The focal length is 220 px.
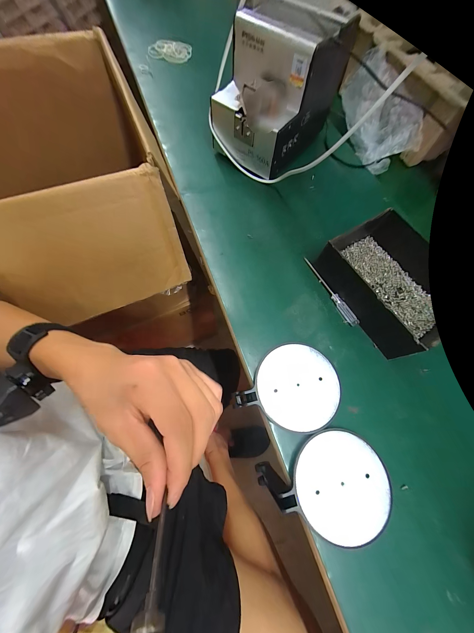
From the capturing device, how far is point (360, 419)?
0.833 feet

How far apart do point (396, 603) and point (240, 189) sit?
525 millimetres

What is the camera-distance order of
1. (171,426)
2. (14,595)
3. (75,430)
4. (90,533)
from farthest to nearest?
1. (75,430)
2. (90,533)
3. (14,595)
4. (171,426)

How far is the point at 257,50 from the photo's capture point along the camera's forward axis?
284 millimetres

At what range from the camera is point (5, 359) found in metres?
0.243

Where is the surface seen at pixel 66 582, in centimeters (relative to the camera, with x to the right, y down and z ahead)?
(-17.2, 26.7, 22.2)

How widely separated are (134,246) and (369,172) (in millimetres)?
431

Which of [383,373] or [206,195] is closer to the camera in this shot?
[383,373]

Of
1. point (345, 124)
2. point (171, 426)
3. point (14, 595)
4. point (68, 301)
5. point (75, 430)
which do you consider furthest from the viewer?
point (345, 124)

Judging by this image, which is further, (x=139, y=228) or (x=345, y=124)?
(x=345, y=124)

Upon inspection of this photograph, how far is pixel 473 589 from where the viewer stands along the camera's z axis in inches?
8.01

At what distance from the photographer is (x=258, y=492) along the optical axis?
2.943ft

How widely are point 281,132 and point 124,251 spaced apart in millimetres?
282

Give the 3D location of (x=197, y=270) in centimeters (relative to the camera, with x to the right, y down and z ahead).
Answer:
(-11.8, -13.6, 65.3)

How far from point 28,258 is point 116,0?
5.540ft

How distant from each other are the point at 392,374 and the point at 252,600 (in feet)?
1.365

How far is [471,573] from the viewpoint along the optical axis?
0.683 feet

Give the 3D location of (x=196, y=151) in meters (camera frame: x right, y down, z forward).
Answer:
(-0.149, -0.605, 0.810)

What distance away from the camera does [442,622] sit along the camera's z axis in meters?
0.195

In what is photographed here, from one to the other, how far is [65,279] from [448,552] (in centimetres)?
54.8

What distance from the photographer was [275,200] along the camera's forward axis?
0.361m

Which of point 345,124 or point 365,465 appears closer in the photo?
point 365,465

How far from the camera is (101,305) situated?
0.367 metres
